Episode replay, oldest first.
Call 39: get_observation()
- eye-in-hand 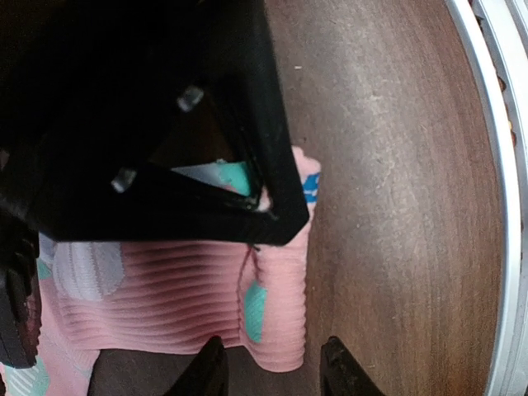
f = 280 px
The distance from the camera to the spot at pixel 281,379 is 5.1 in.
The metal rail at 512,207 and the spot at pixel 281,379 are 5.9 in apart.
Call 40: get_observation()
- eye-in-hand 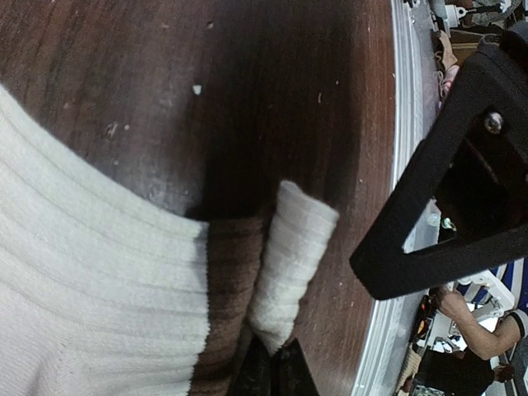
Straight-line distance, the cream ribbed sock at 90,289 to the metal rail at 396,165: 9.8 in.
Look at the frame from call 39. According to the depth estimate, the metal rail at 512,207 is 4.1 in from the camera.
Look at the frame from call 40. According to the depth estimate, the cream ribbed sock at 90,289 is 2.1 in from the camera.
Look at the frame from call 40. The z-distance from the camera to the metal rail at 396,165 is 9.3 in.
